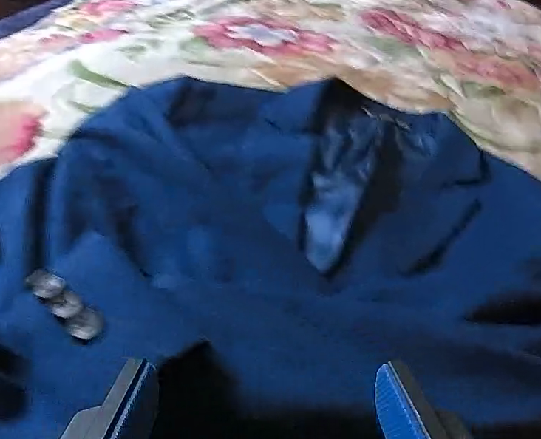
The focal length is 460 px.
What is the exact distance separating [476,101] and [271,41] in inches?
11.08

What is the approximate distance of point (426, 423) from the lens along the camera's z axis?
0.081 meters

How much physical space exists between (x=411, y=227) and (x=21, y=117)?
1.098 feet

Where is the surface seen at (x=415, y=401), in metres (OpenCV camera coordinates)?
(0.032, 0.039, 0.090)

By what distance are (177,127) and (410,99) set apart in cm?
28.0

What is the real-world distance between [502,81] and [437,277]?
1.769 feet

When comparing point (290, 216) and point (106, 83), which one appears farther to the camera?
point (106, 83)

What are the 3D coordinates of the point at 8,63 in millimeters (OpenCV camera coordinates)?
(-311, -192, 460)

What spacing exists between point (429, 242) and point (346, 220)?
0.051 meters

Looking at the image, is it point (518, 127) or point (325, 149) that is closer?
point (325, 149)

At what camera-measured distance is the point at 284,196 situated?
288 millimetres

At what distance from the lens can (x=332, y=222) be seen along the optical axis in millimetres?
267

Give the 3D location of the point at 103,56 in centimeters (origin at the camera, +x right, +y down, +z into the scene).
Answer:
(-19.6, -19.5, 49.1)

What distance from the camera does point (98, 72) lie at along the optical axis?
450 mm

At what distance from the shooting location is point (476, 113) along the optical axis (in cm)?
48.8

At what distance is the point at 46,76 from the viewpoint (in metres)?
0.432

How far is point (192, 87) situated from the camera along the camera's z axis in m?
0.369

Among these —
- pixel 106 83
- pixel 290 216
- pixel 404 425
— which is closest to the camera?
pixel 404 425

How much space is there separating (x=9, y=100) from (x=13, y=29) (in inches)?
11.99

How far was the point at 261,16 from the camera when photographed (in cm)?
70.8

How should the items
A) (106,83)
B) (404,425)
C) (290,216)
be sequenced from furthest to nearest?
(106,83)
(290,216)
(404,425)

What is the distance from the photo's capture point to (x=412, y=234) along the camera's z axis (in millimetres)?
260
